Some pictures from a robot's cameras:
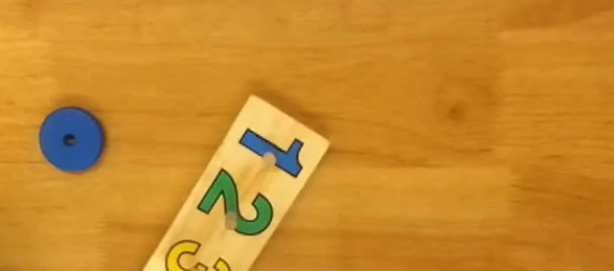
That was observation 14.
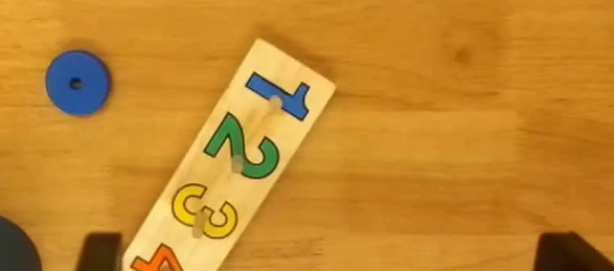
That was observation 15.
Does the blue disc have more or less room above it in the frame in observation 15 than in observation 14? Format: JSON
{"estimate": "less"}
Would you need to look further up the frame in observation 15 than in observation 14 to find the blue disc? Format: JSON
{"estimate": "yes"}
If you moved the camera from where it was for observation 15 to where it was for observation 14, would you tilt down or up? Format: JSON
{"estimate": "up"}
